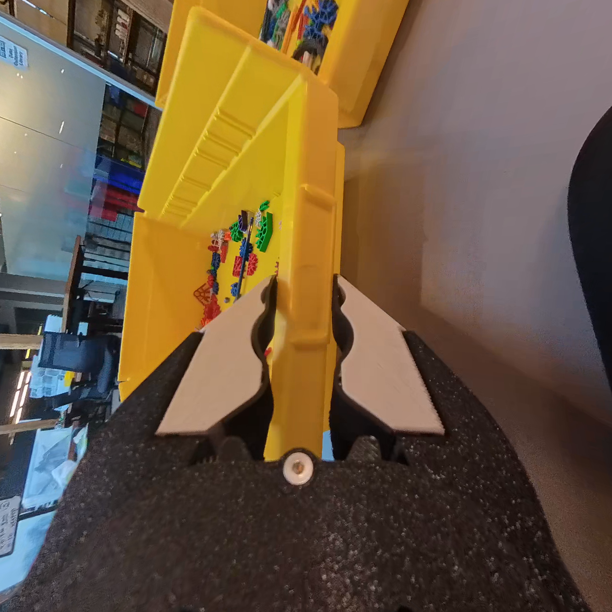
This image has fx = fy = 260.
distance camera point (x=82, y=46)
It's 420.7cm away.
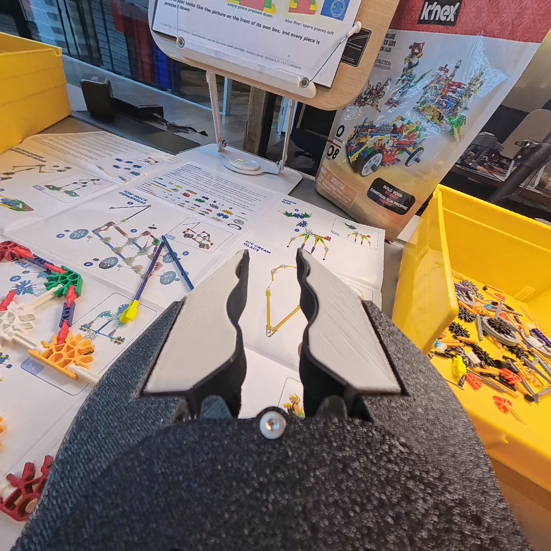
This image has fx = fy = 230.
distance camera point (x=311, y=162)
It's 225.3cm away.
